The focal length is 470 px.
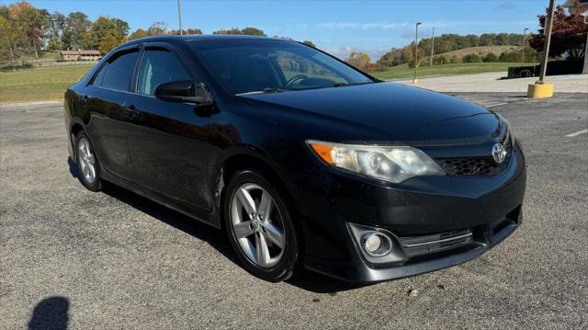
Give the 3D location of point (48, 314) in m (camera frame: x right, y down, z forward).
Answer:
(-1.42, 0.86, 2.73)

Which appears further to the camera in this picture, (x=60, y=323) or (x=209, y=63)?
(x=209, y=63)

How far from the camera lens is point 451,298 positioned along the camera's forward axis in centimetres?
275

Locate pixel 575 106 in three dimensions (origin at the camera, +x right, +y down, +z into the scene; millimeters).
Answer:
(6994, -1460, 11750)

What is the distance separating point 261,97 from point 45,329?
72.5 inches

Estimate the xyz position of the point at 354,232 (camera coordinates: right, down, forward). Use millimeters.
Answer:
(317, 353, 2490)

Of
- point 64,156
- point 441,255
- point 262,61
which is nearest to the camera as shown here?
point 441,255

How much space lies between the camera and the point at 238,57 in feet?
12.3

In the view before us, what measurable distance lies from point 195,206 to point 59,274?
1.02 metres

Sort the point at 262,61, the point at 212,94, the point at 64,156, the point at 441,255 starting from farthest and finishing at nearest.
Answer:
the point at 64,156 > the point at 262,61 > the point at 212,94 > the point at 441,255

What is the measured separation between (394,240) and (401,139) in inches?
21.2

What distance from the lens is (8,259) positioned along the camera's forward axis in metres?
3.52

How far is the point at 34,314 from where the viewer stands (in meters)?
2.73

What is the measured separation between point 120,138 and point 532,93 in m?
13.3

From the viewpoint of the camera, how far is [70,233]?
402 cm

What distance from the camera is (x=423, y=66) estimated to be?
7356cm

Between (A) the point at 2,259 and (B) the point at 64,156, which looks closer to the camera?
(A) the point at 2,259

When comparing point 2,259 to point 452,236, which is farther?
point 2,259

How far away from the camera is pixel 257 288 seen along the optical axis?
2961 mm

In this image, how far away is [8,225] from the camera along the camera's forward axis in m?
4.27

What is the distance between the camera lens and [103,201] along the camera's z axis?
4.88 meters

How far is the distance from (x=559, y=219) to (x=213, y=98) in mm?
3025

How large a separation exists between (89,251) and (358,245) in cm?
222
